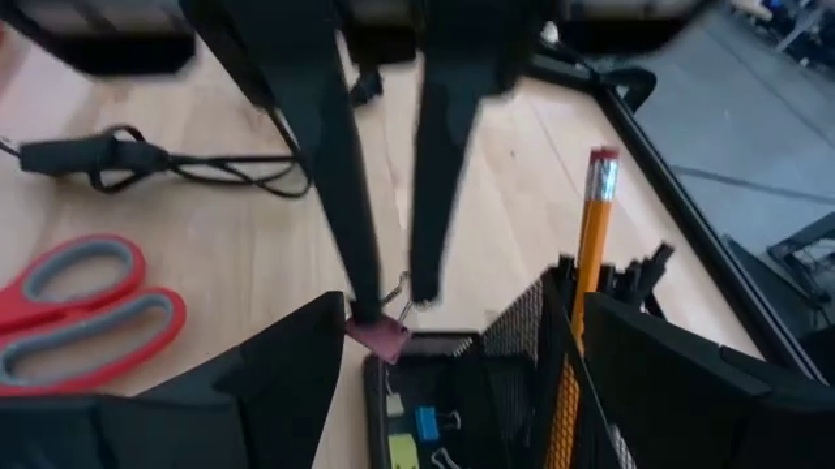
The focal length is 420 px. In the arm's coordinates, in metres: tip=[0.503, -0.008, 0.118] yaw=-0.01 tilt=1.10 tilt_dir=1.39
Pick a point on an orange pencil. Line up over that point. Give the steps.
Orange pencil: at (602, 177)
Spot straight below the gripper: (354, 440)
Error right in the image ≈ 0.049 m
Error up in the image ≈ 0.053 m
Image right, in the arm's axes = (cos(yaw), sin(yaw)) = (cos(-0.01), sin(-0.01)) = (1.000, -0.010)
Image up, in the arm's axes = (-sin(yaw), cos(yaw)) = (0.010, 1.000)
Move = error right · image right + error up · image up = 0.049 · (1.000, -0.010) + 0.053 · (0.010, 1.000) = (0.050, 0.053) m
New position = tip + move = (0.503, -0.008) + (0.050, 0.053) = (0.553, 0.045) m
Distance to move = √(0.050² + 0.053²) = 0.073 m
Lined up to begin with (within 0.02 m)? 0.073 ≥ 0.02, so no
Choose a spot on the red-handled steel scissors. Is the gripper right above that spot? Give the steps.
Red-handled steel scissors: at (45, 321)
Spot straight below the gripper: (354, 440)
Error right in the image ≈ -0.139 m
Error up in the image ≈ 0.031 m
Image right, in the arm's axes = (cos(yaw), sin(yaw)) = (cos(-0.01), sin(-0.01)) = (1.000, -0.010)
Image up, in the arm's axes = (-sin(yaw), cos(yaw)) = (0.010, 1.000)
Move = error right · image right + error up · image up = -0.139 · (1.000, -0.010) + 0.031 · (0.010, 1.000) = (-0.139, 0.032) m
New position = tip + move = (0.503, -0.008) + (-0.139, 0.032) = (0.364, 0.024) m
Distance to move = √((-0.139)² + 0.032²) = 0.143 m
Lined up (within 0.02 m)? 0.143 ≥ 0.02, so no
